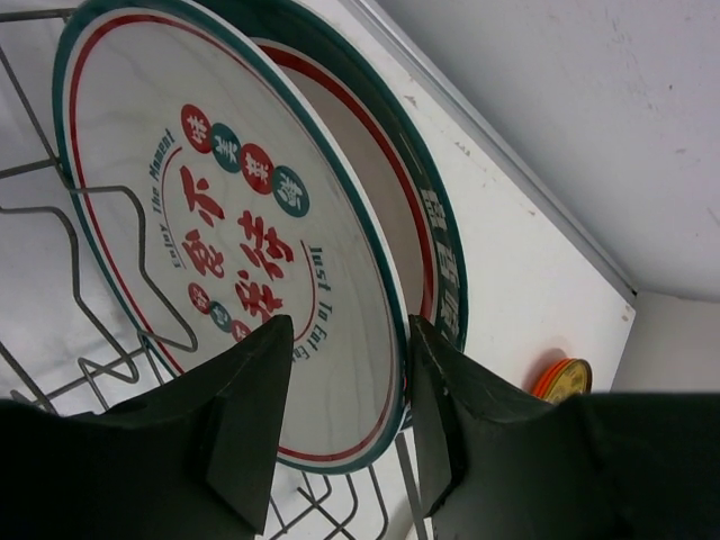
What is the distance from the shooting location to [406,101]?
36.3 centimetres

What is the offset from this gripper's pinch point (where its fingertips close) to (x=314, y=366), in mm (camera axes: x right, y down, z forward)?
(-13, 19, 24)

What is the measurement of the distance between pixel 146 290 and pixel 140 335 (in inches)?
1.45

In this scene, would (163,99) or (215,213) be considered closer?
(163,99)

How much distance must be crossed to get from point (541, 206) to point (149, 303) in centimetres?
46.6

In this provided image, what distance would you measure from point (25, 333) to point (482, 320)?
405 millimetres

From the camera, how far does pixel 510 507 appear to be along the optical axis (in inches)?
1.98

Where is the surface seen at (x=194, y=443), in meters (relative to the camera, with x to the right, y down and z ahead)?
(-0.025, 0.025, 0.064)

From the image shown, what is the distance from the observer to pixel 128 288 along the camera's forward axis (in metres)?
0.236

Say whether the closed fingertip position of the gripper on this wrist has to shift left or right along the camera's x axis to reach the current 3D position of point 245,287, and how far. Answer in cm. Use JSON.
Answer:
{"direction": "left", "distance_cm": 4.5}

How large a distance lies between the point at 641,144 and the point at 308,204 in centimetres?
42.7

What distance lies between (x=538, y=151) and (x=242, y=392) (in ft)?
1.643

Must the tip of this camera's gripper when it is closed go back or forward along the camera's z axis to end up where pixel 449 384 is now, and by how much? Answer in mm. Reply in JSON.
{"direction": "back", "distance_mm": 64}

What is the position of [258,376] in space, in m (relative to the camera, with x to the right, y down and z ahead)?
(-0.024, 0.023, 0.100)

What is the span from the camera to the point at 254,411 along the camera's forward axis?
0.320 ft

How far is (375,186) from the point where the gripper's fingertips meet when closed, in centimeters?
4.9

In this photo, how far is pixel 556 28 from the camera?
33.2 cm

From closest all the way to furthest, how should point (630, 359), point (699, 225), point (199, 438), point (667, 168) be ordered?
point (199, 438), point (667, 168), point (699, 225), point (630, 359)

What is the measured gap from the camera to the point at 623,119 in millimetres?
404

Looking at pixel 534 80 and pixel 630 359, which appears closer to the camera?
pixel 534 80

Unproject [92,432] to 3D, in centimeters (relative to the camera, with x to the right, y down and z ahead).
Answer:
(-2.7, 1.6, 4.4)

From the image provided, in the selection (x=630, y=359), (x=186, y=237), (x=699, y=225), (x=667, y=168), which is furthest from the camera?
(x=630, y=359)

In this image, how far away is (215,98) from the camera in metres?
0.138

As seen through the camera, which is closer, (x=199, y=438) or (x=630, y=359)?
(x=199, y=438)

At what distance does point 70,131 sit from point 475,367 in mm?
198

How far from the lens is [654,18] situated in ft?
0.976

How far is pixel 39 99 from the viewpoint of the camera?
212 mm
